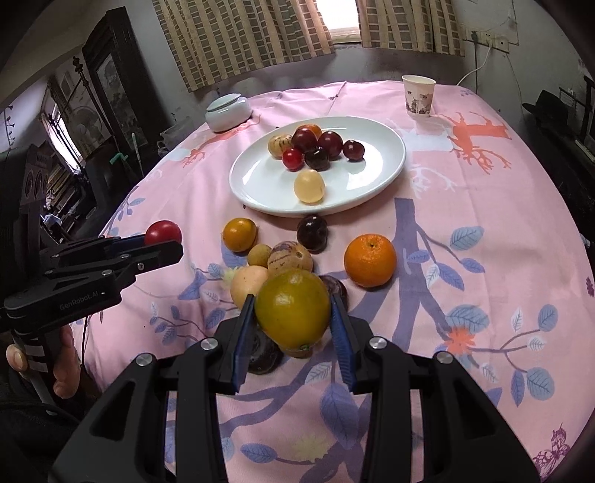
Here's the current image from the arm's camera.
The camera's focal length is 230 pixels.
If the yellow-green fruit @ <292, 307> is struck on the side facing toward the small red tomato @ <164, 230>, which way does it get knocked from the camera's view, right or left?
a. right b. left
a.
Ranked by vertical place in the image, with rank 1 nearest the top edge, which of the yellow-green fruit @ <292, 307> or the small red tomato @ <164, 230> has the lower-numbered rank?
a. the yellow-green fruit b. the small red tomato
b.
Looking through the camera, which side of the small red tomato @ <164, 230> does the yellow-green fruit @ <292, 307> not sit on, left or right?
a. left b. right
a.
